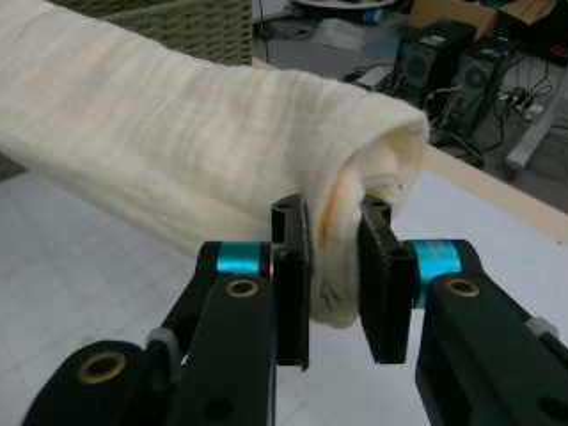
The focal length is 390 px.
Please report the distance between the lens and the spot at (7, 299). 0.275 m
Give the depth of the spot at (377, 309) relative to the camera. 0.085 m
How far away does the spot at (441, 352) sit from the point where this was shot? 0.068 m
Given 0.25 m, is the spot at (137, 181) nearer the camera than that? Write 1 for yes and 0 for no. 1
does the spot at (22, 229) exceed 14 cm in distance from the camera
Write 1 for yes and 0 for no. 1
